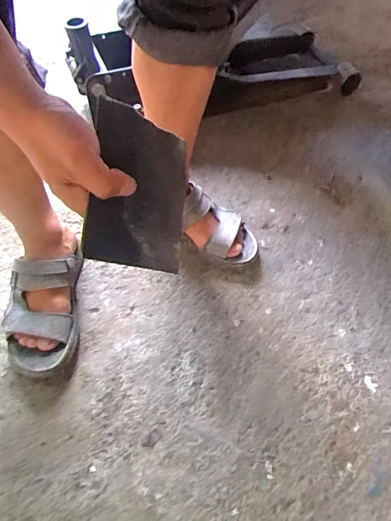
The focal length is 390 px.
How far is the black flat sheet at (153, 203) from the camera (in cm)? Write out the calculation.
Edges: (130, 105), (111, 263)
Actual size ≈ 15.0 cm
Size in the image = √((130 - 111)² + (263 - 105)²) = 159 px
Depth = focal length × actual size / size in the image = 390 × 15.0 / 159 = 36.8 cm
